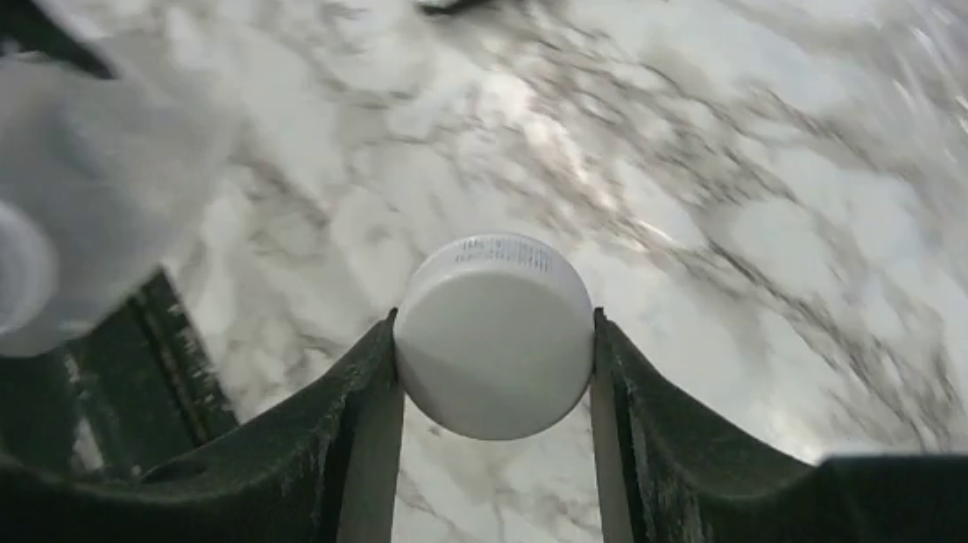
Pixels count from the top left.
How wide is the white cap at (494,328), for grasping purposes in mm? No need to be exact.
Approximately 38 millimeters
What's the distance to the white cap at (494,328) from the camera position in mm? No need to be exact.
Approximately 132 millimeters
